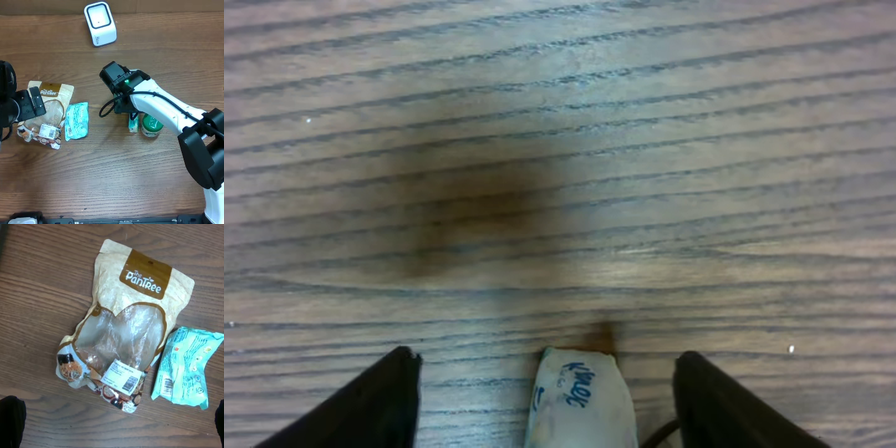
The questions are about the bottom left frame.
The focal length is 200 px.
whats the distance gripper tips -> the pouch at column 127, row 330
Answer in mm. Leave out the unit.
190

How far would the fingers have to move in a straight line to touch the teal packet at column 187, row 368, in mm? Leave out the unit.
220

